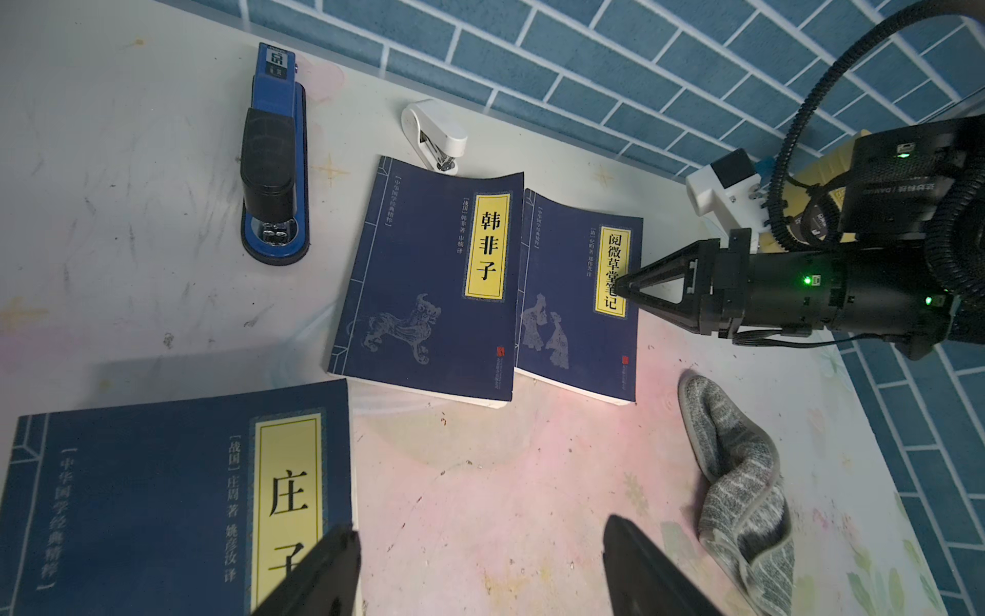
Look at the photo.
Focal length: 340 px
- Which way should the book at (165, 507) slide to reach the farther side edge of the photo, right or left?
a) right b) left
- a
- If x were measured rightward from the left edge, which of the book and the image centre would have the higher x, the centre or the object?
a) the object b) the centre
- b
